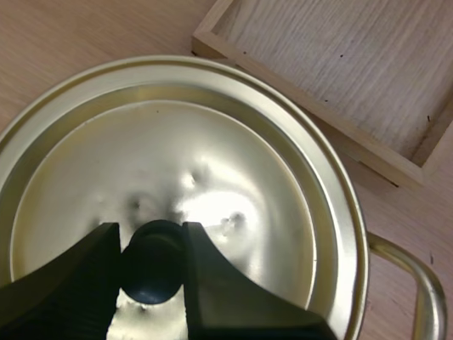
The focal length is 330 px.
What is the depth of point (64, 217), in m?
0.146
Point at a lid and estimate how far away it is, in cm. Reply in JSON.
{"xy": [189, 164], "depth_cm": 14.5}
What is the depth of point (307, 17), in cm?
21.2
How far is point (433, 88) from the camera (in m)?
0.206
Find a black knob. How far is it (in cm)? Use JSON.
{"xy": [152, 268], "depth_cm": 11.8}
